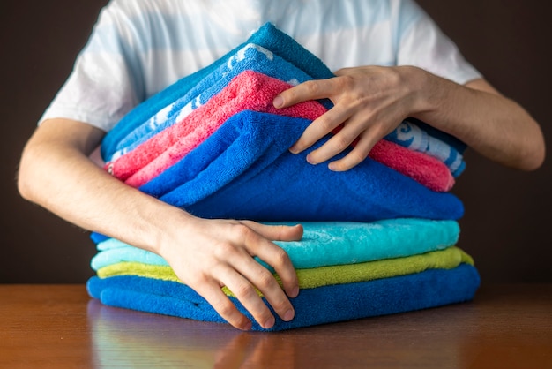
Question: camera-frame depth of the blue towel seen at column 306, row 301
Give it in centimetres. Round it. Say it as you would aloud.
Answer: One hundred thirty-one centimetres.

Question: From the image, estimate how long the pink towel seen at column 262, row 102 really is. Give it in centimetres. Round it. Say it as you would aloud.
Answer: Forty-two centimetres.

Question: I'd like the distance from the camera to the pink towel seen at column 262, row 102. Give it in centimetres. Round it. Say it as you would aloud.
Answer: One hundred thirty-one centimetres.

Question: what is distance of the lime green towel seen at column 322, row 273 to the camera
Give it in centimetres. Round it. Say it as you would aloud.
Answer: One hundred thirty-three centimetres.

